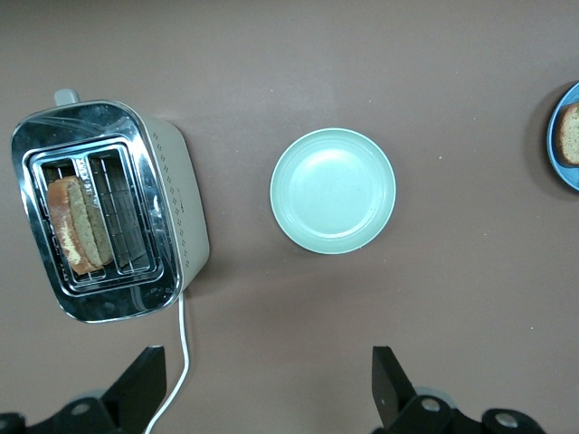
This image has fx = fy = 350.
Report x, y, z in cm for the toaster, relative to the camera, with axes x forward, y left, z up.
(40.6, 21.3, 0.9)
